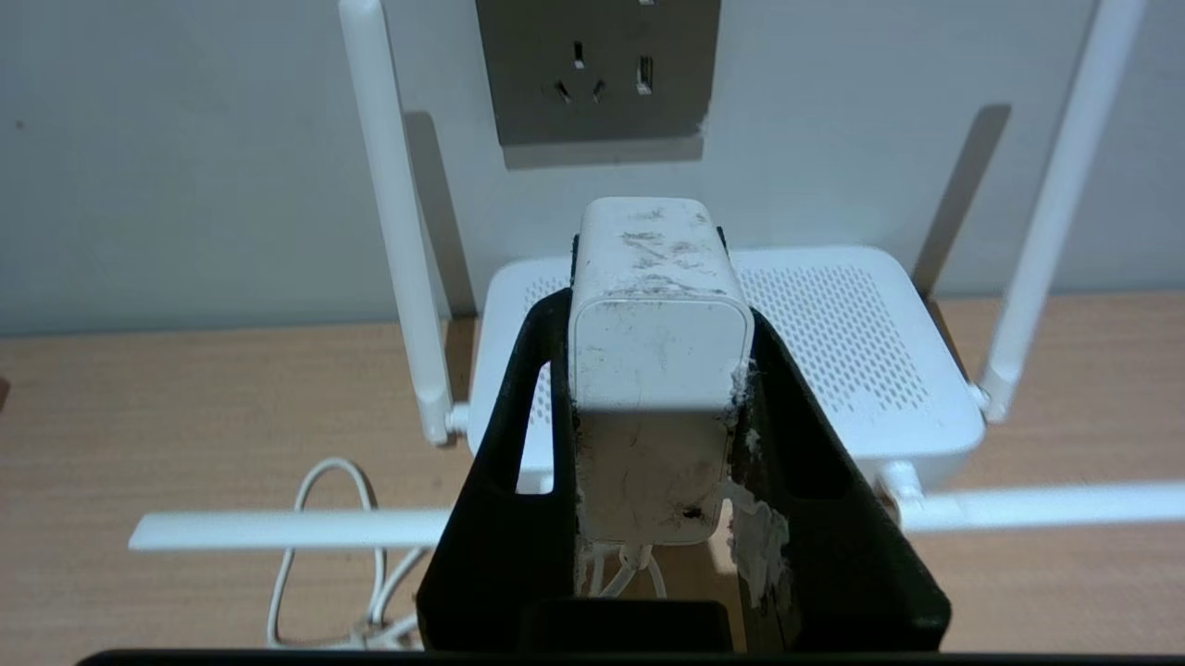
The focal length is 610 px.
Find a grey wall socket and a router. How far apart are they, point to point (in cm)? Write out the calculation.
Grey wall socket: at (596, 68), depth ~ 23.1 cm
Router: at (832, 343), depth ~ 24.7 cm
Gap across the image ~ 14.3 cm
Depth gap = 24.7 - 23.1 = 1.6 cm
Distance = sqrt(gap across the image**2 + depth gap**2) = sqrt(14.3**2 + 1.6**2) = 14.4 cm
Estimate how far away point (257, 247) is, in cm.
29.2
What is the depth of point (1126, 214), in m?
0.292
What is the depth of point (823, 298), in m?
0.267
